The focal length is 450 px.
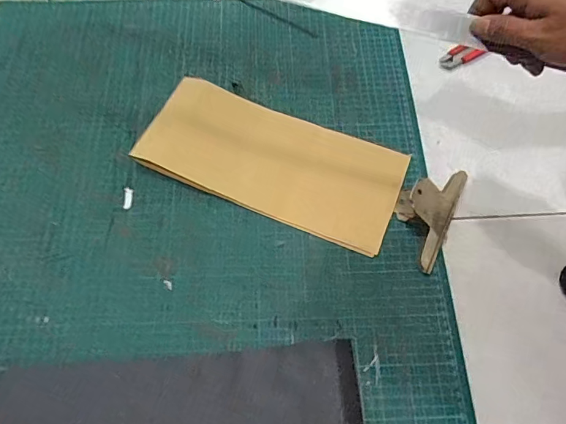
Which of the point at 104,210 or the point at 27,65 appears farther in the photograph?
the point at 27,65

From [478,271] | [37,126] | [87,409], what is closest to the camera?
[87,409]

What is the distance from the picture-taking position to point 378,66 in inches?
24.38

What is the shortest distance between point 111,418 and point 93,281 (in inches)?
5.65

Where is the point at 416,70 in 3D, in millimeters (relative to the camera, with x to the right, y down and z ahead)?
(186, -196, 627)

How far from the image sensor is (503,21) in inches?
15.39

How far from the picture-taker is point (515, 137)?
1.962 feet

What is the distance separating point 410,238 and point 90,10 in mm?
546

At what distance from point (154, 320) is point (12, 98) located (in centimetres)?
36.2

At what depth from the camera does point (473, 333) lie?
1.618 feet

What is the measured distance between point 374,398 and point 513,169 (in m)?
0.34

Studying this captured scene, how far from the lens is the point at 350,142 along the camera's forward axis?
1.879 ft

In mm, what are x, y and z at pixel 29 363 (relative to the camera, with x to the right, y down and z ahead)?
(-255, 152, 456)

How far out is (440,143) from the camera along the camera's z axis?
1.932ft

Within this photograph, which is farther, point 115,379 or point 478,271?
point 478,271

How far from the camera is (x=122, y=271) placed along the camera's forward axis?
0.50 meters

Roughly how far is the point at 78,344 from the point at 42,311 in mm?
57

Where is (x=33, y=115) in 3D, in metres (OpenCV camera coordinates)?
(-0.322, -0.124, 0.582)

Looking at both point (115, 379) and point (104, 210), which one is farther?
point (104, 210)

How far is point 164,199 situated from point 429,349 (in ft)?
1.12

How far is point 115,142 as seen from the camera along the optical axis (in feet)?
1.87

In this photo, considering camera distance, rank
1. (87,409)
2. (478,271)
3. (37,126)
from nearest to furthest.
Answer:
(87,409) → (478,271) → (37,126)

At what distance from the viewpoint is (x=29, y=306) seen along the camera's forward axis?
484mm
